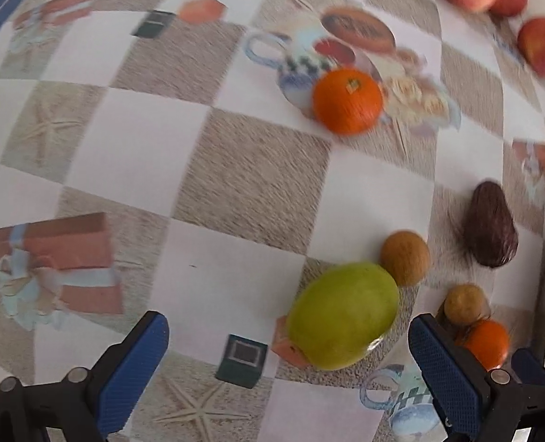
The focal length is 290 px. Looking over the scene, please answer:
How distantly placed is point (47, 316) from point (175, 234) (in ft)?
0.290

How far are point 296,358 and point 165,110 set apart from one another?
0.463ft

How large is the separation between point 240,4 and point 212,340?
0.198 m

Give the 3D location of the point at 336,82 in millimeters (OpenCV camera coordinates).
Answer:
(29, -65, 122)

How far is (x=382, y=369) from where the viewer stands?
131mm

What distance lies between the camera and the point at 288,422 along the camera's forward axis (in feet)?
0.398

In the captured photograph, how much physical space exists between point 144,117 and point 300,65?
0.091 m

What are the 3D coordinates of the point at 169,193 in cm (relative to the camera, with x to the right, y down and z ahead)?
(-4.9, -1.3, 13.2)

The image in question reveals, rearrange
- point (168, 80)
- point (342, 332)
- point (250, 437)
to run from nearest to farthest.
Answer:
point (342, 332)
point (250, 437)
point (168, 80)

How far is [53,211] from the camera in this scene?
4.80 inches

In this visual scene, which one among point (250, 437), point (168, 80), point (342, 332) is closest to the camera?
point (342, 332)

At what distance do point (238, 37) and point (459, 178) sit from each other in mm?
161

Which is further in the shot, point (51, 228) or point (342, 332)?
point (51, 228)

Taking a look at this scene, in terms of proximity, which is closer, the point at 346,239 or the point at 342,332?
the point at 342,332

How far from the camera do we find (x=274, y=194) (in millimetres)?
138

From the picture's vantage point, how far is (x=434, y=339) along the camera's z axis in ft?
0.273

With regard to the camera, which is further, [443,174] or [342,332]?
[443,174]

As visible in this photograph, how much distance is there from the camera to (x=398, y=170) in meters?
0.148

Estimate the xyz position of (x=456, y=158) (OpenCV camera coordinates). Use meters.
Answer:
(0.117, -0.041, 0.155)

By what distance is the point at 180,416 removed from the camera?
116 millimetres

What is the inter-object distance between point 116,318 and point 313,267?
0.326 ft

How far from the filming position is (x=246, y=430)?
4.67 inches

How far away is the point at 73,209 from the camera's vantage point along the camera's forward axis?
0.406 feet
